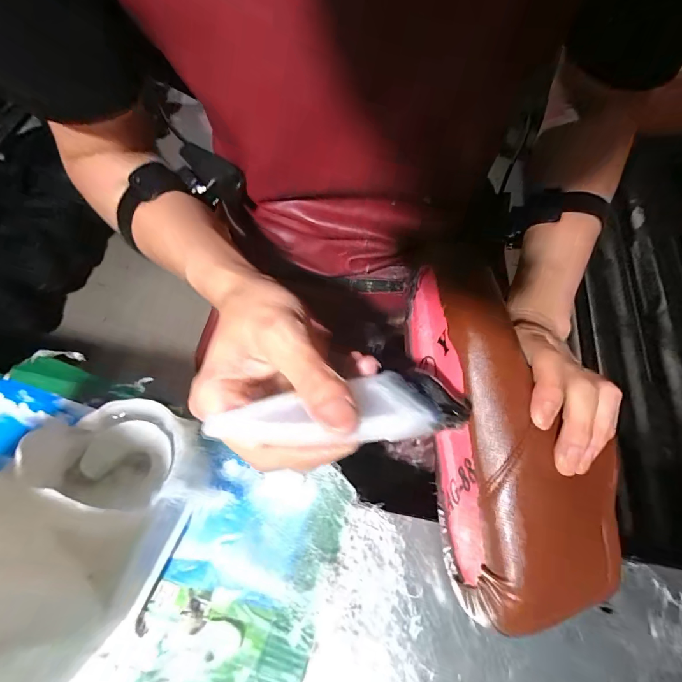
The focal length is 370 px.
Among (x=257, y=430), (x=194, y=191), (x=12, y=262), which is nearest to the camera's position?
(x=257, y=430)

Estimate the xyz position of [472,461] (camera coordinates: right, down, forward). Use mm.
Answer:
(82, 75, 232)

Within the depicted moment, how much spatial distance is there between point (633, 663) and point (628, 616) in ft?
0.087

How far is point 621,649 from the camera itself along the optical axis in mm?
258

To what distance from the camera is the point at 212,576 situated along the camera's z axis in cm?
26.6

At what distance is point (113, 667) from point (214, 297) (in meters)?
0.247

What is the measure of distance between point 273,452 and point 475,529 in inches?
5.45

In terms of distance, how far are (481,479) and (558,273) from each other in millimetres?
234

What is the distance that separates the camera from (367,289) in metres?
0.411

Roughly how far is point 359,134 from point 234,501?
291 mm

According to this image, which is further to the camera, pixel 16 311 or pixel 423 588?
pixel 16 311

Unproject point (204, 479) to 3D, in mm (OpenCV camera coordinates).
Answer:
(-106, 108, 289)

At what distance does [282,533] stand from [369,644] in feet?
0.306

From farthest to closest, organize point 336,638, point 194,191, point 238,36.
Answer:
point 194,191 > point 336,638 > point 238,36

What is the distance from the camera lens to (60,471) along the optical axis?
0.846ft

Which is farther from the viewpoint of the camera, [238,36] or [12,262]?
[12,262]

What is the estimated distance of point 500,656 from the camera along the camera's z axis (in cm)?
25.5

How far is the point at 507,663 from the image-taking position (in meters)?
0.253

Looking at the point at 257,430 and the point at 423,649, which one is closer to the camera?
the point at 257,430

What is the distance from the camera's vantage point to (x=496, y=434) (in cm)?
22.5

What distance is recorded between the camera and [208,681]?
9.37 inches

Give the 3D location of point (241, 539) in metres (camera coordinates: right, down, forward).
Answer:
(-0.074, 0.147, 0.274)

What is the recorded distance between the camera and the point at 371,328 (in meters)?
0.464
